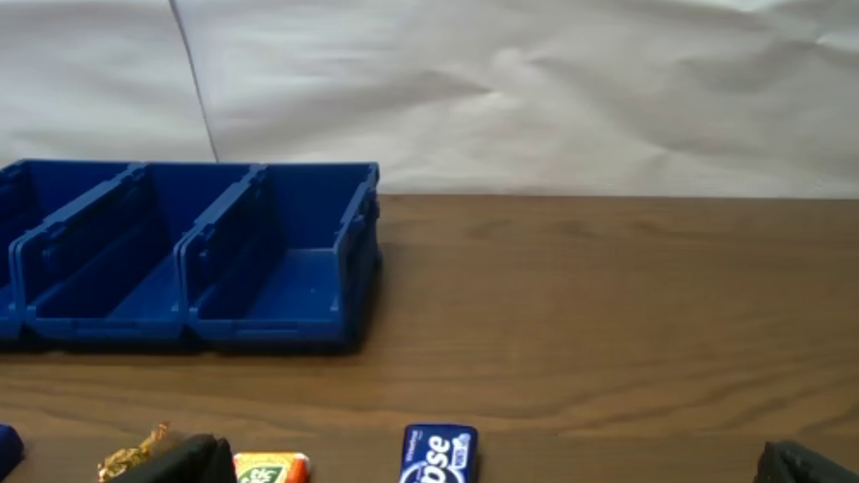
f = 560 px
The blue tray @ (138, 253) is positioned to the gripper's left.
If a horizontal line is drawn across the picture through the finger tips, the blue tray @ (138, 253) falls above it.
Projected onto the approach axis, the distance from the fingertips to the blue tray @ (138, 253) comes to 12 inches.
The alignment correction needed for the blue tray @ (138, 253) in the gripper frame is 12 inches left and 5 inches down.
